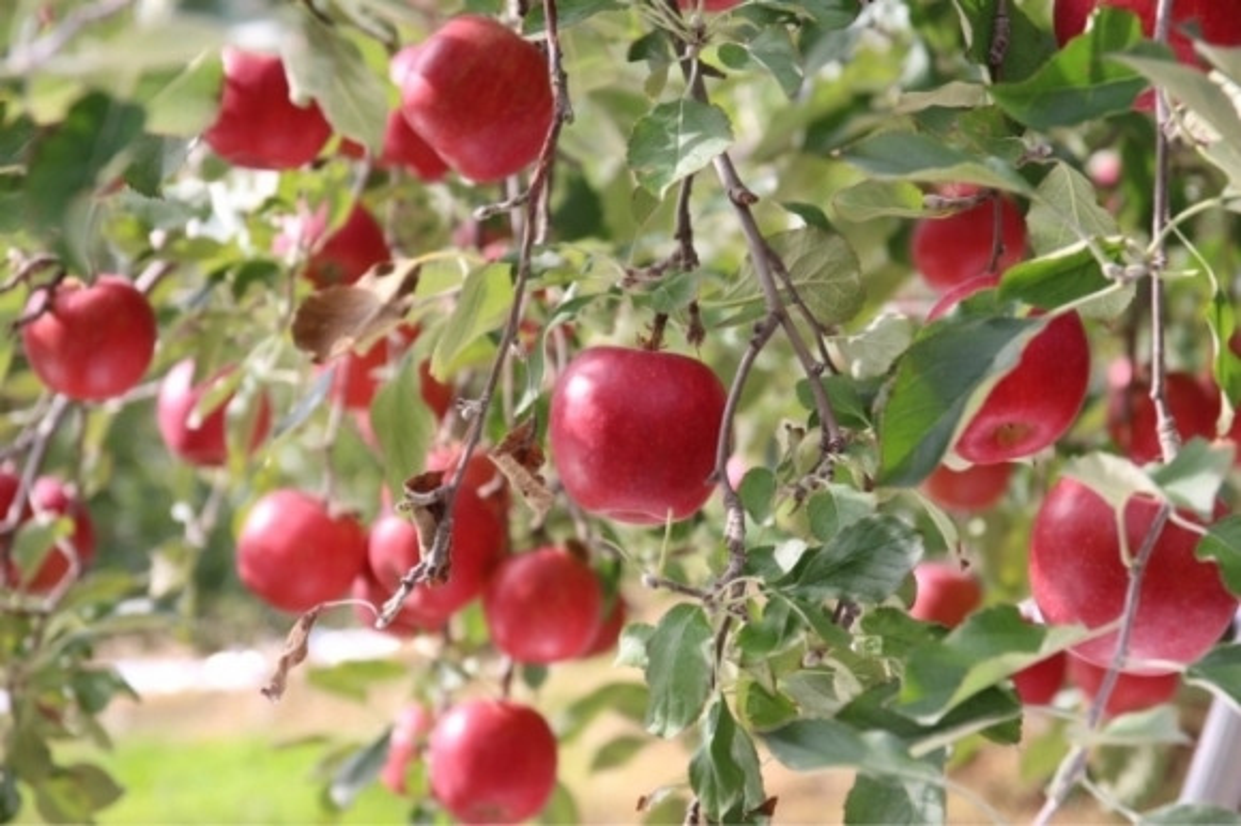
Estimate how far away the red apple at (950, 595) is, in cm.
231.7
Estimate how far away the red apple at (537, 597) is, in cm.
209.7
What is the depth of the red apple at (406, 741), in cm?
234.5
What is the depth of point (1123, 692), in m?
2.168
